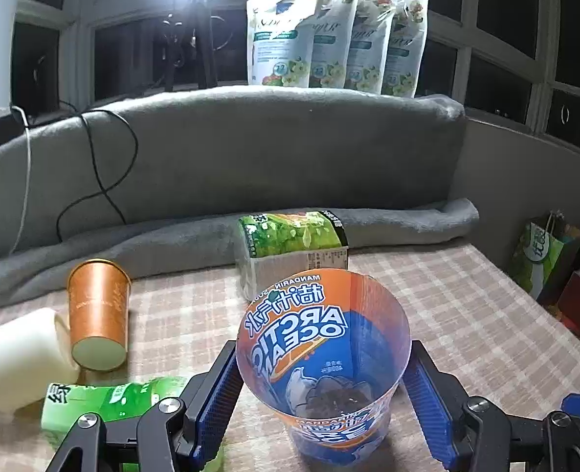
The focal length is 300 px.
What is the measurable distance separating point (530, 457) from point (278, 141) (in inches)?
14.18

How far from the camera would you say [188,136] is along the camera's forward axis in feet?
1.049

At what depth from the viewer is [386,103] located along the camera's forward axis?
1.177 ft

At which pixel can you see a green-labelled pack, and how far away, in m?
(294, 246), 0.267 m

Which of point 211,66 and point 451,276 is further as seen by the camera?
point 211,66

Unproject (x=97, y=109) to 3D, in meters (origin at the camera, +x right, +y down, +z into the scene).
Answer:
(-0.233, -0.155, 0.283)

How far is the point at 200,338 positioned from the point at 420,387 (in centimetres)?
22.1

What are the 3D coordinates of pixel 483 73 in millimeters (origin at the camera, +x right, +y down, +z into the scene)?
(936, -861, 1127)

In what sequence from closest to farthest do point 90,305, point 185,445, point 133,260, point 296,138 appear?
point 185,445 < point 90,305 < point 133,260 < point 296,138

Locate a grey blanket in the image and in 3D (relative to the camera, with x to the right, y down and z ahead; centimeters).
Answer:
[233,163], at (-6.9, -8.7, 34.9)

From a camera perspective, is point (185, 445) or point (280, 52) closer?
point (185, 445)

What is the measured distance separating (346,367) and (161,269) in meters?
0.272

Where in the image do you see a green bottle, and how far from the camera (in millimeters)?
(120, 403), 135 millimeters

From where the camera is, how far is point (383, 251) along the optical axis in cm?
38.7

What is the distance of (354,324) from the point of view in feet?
0.418

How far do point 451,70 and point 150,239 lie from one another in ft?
4.774

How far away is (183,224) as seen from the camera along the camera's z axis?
344 mm

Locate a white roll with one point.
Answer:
(20, 359)

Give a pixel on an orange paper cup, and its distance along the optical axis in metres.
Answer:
(98, 315), 0.210 metres

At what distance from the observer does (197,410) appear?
71 millimetres

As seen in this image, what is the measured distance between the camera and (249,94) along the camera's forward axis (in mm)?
322

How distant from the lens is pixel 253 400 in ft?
0.673
